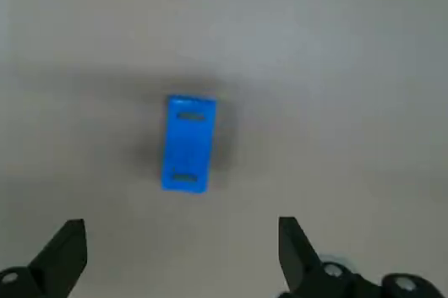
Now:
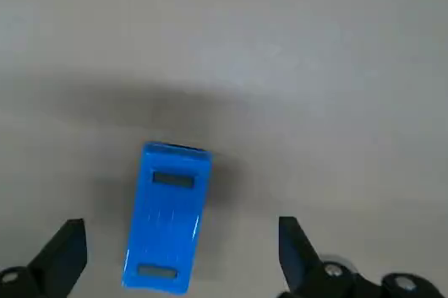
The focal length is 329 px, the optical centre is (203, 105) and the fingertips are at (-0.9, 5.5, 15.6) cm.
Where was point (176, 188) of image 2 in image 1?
[193, 122]
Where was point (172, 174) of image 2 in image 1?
[190, 114]
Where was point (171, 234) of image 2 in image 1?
[192, 152]
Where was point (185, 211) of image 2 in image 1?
[201, 137]
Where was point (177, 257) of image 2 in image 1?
[197, 167]
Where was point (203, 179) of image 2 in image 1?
[211, 116]
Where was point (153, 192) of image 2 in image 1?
[178, 125]
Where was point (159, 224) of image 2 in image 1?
[183, 145]
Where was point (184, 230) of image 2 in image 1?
[201, 149]
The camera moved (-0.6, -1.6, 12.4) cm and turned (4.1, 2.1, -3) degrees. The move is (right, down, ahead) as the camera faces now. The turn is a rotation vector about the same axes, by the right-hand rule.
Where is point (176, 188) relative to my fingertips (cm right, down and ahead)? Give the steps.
Same point in image 1: (193, 122)
Lens distortion: small
Corrected for the turn = (193, 122) rotated by (-4.1, -2.1, 3) degrees = (179, 145)
Shift in y = 145 − 188 = -43 px
Pixels from centre = 145 − 105 = 40 px
Depth = (focal length × move down − pixels from centre × move ahead) ÷ shift = (329 × (-1.6) − 40 × 12.4) ÷ (-43) = (-526.4 − 496) ÷ (-43) = -1022.4 ÷ (-43) = 23.8 cm
Right of the camera = (x − centre x) × depth ÷ focal length = (176 − 203) × 23.8 ÷ 329 = -2.0 cm
Down from the camera = (y − centre y) × depth ÷ focal length = (188 − 105) × 23.8 ÷ 329 = 6.0 cm
Offset = (right, down, depth) − fingertips = (-2.0, 6.0, 23.8) − (-0.9, 5.5, 15.6) = (-1.1, 0.5, 8.2) cm
Between the fingers? no
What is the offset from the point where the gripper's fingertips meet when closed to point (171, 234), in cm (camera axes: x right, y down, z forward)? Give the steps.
Same point in image 1: (192, 152)
Lens distortion: small
Corrected for the turn = (192, 152) rotated by (-4.1, -2.1, 3) degrees = (177, 175)
Shift in y = 175 − 234 = -59 px
Pixels from centre = 175 − 105 = 70 px
Depth = (focal length × move down − pixels from centre × move ahead) ÷ shift = (329 × (-1.6) − 70 × 12.4) ÷ (-59) = (-526.4 − 868) ÷ (-59) = -1394.4 ÷ (-59) = 23.6 cm
Right of the camera = (x − centre x) × depth ÷ focal length = (171 − 203) × 23.6 ÷ 329 = -2.3 cm
Down from the camera = (y − centre y) × depth ÷ focal length = (234 − 105) × 23.6 ÷ 329 = 9.3 cm
Offset = (right, down, depth) − fingertips = (-2.3, 9.3, 23.6) − (-0.9, 5.5, 15.6) = (-1.4, 3.8, 8.0) cm
Between the fingers? no
